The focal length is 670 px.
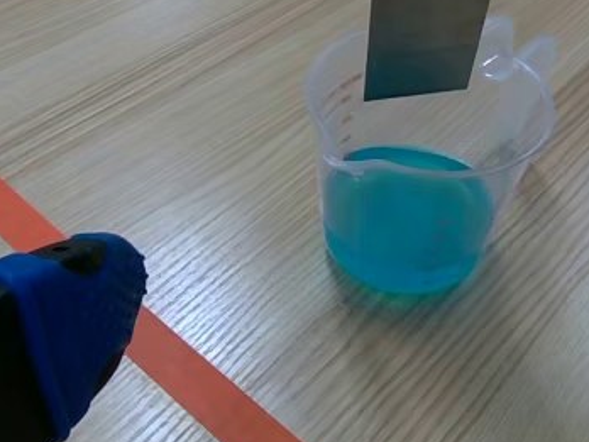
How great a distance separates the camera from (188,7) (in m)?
0.446

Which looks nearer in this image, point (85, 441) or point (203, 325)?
point (85, 441)

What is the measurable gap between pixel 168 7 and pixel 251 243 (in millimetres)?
210

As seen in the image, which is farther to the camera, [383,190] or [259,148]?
[259,148]

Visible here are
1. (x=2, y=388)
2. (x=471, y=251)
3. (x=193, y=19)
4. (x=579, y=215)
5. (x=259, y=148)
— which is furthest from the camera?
(x=193, y=19)

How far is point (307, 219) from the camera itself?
32.1 centimetres

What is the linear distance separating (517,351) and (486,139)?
3.84 inches

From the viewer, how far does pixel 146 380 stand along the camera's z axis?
10.37 inches

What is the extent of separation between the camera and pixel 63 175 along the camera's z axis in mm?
342

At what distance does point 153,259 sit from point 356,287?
9.2 centimetres

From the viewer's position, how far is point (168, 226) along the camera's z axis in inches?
12.53

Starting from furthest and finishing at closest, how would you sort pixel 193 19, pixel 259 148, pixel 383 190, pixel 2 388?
pixel 193 19
pixel 259 148
pixel 383 190
pixel 2 388

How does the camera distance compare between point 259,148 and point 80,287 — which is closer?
point 80,287

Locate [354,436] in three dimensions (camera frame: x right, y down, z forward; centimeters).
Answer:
(2.3, 8.1, 24.7)

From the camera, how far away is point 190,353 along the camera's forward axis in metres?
0.271

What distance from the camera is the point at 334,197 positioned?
266mm

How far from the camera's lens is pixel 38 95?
0.384 m

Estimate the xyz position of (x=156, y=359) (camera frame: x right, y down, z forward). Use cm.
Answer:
(-5.4, 5.5, 26.9)

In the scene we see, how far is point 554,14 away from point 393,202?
0.282 metres

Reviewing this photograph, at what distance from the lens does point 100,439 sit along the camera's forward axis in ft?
0.815

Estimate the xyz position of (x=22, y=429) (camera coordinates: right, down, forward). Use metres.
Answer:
(-0.035, 0.027, 0.090)

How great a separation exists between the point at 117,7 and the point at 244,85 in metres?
0.118

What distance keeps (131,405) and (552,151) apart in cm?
24.8
